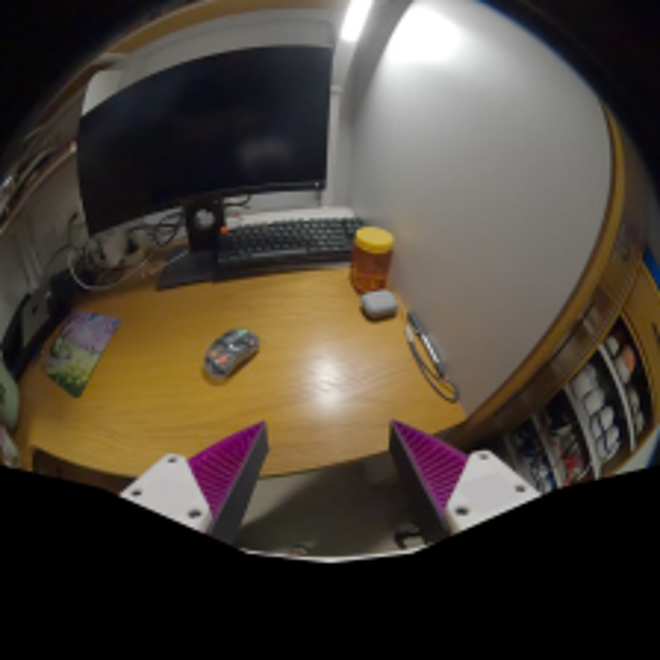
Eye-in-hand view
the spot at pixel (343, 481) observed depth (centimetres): 94.7
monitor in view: yes
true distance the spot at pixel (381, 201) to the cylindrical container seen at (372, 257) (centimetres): 15.7
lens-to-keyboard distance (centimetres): 54.5
